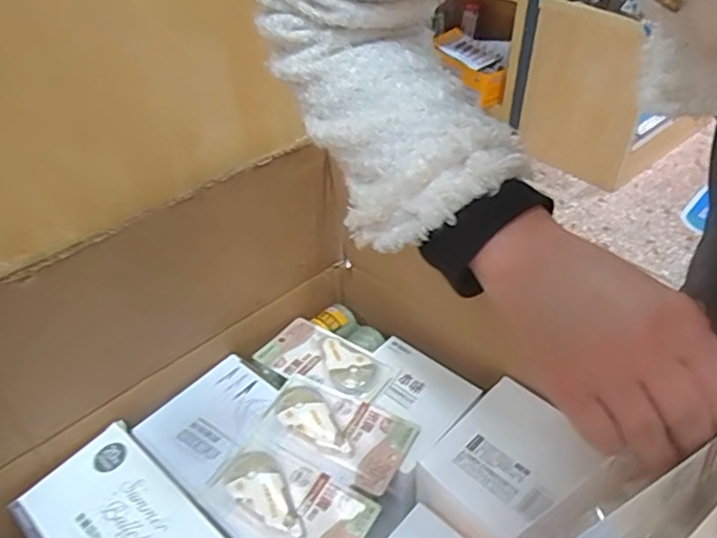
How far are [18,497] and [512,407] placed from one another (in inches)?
19.94

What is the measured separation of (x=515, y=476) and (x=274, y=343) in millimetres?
325

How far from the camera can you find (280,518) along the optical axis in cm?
54.5

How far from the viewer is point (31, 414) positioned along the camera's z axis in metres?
0.57

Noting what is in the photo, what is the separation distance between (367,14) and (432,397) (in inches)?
18.25

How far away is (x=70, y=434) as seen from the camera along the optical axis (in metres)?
0.61

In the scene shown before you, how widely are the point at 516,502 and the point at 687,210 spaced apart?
1.07m

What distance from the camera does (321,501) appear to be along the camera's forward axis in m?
0.57

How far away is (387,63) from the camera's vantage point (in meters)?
0.32

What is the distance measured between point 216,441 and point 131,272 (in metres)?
0.20

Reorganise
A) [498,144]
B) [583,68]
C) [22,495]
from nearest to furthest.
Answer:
[498,144]
[22,495]
[583,68]

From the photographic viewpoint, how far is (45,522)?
1.846ft

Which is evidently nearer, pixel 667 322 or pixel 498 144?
pixel 667 322

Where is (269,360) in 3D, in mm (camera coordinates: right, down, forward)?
(-109, 111, 719)

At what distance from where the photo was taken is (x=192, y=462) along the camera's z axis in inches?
24.16

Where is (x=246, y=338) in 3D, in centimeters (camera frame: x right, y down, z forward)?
(-13.9, 8.6, 73.4)

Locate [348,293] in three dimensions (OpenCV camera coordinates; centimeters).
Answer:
(-1.3, 3.4, 80.3)

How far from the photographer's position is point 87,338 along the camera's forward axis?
57.0cm

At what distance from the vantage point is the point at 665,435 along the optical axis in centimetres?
25.8

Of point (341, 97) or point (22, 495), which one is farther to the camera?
point (22, 495)

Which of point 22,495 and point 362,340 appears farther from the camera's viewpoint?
point 362,340

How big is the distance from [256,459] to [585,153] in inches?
45.11

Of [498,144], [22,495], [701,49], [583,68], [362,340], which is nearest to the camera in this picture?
[701,49]
